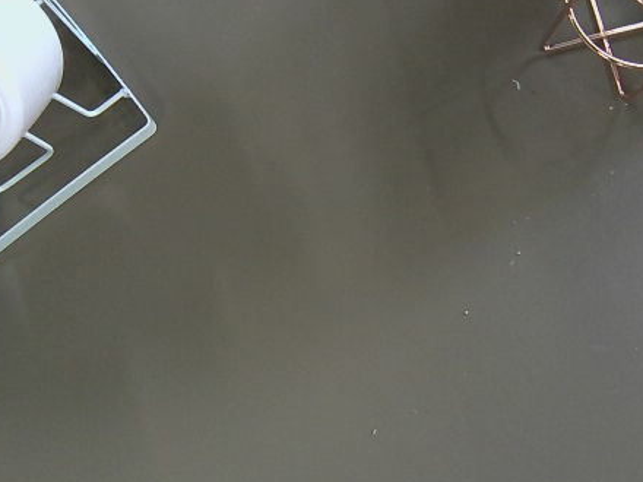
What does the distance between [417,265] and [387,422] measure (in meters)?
0.094

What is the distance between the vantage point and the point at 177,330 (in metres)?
0.403

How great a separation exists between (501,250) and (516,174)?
47 millimetres

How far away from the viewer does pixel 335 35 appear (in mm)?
420

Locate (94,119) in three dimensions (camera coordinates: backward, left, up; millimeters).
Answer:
(-417, 135, 73)

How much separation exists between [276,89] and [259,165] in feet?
0.156

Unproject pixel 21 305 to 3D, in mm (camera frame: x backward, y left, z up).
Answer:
(-409, 177, -39)

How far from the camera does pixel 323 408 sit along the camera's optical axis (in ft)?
1.296

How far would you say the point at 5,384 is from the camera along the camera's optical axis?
15.90 inches

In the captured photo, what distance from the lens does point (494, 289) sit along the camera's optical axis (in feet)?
1.309

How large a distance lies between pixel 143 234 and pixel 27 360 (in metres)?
0.100

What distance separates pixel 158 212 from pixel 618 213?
276 millimetres

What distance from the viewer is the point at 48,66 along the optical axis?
12.52 inches

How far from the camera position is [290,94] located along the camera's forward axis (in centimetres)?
41.7

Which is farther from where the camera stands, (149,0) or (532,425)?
(149,0)

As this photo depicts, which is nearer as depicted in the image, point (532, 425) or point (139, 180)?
point (532, 425)

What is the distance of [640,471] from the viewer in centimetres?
38.4

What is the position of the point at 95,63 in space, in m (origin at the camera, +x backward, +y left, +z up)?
(-0.420, 0.135, 0.106)

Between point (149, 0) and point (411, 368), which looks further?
point (149, 0)

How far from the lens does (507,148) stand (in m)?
0.408

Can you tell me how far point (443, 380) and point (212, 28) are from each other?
9.98 inches
